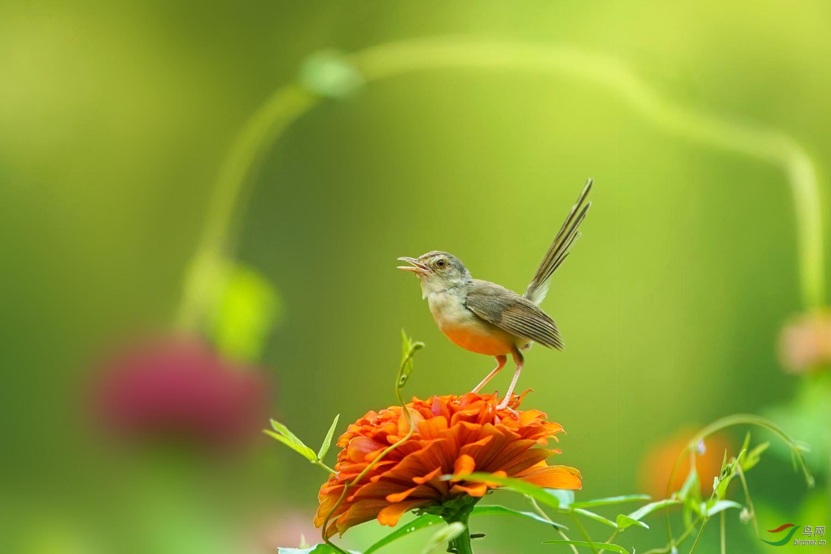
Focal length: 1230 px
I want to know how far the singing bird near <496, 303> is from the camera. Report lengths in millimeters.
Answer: 442 mm
